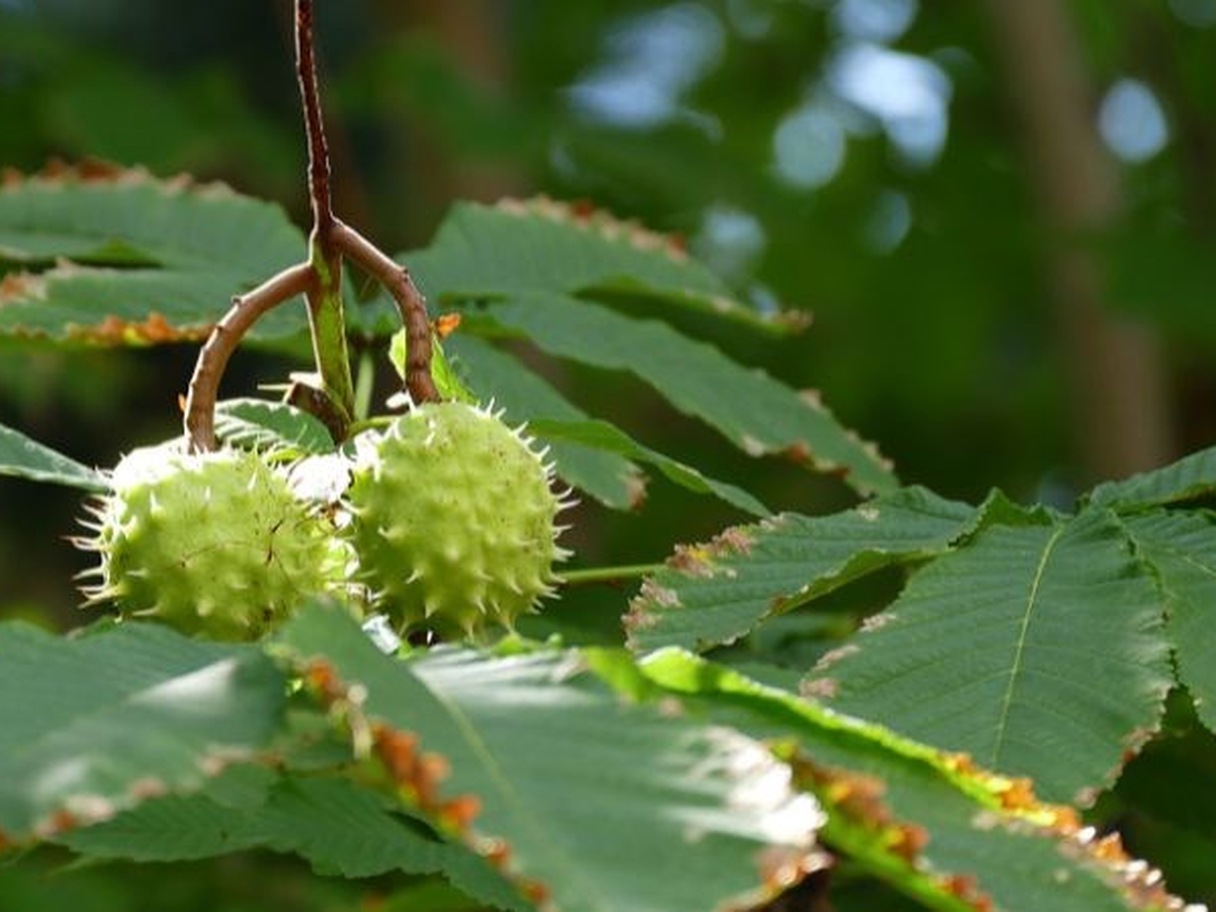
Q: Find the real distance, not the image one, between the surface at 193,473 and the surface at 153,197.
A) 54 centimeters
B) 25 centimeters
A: B)
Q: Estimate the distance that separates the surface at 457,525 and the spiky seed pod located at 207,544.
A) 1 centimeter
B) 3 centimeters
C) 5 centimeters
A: C)
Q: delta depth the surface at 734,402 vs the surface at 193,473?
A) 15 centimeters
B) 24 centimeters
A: A)
